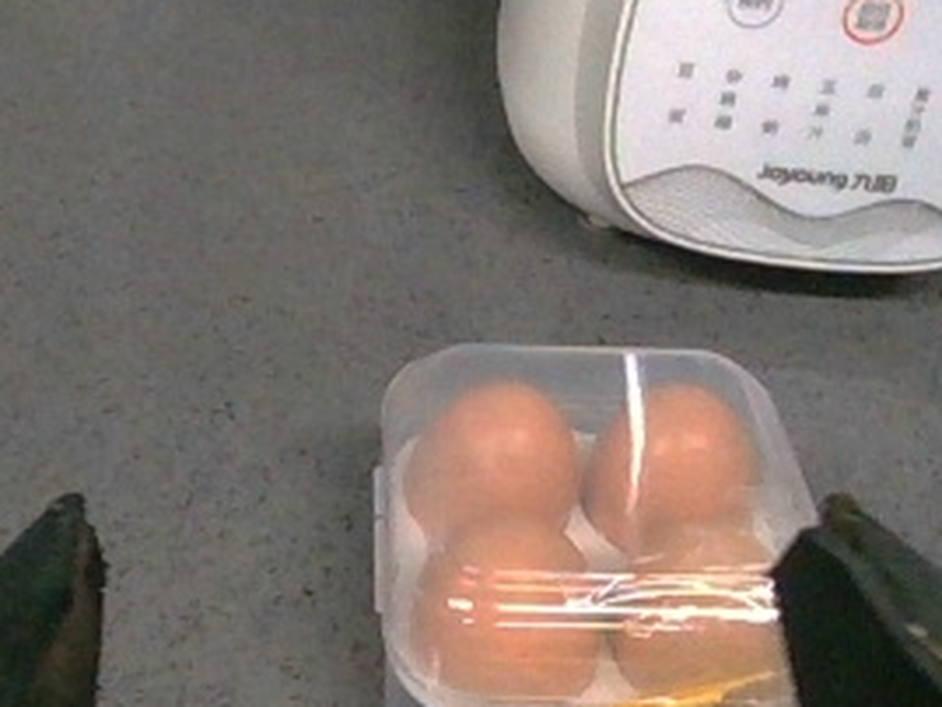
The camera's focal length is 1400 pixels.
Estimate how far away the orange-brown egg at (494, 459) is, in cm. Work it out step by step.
Real size ≈ 4.2 cm
Edges: (406, 470), (573, 451)
Size in the image = sqrt((573 - 406)^2 + (470 - 451)^2) = 168 px
Depth = focal length * real size / size in the image = 1400 * 4.2 / 168 = 35.0 cm
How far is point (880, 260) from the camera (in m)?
0.47
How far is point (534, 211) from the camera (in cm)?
53.7
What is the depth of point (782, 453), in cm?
33.0
